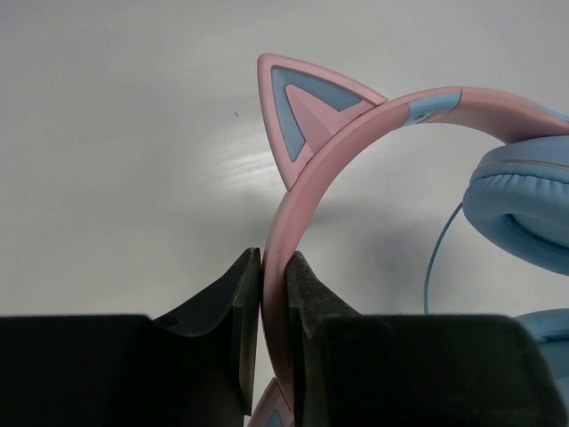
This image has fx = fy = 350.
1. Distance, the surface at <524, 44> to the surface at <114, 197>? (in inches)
My estimate is 13.7 inches.
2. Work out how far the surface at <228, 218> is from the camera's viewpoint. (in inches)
9.5 inches.
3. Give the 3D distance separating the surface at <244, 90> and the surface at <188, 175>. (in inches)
Close to 2.9 inches.
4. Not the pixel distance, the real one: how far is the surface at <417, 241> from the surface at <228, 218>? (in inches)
5.6 inches
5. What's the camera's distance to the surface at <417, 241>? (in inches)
10.3 inches from the camera.
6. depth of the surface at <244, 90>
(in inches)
Maybe 9.8 inches.
